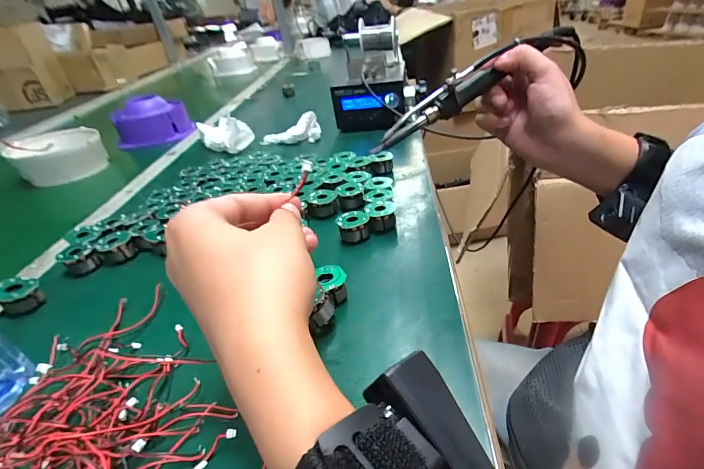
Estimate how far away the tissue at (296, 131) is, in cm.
62.7
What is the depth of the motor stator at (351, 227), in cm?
37.3
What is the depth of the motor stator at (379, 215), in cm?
38.7
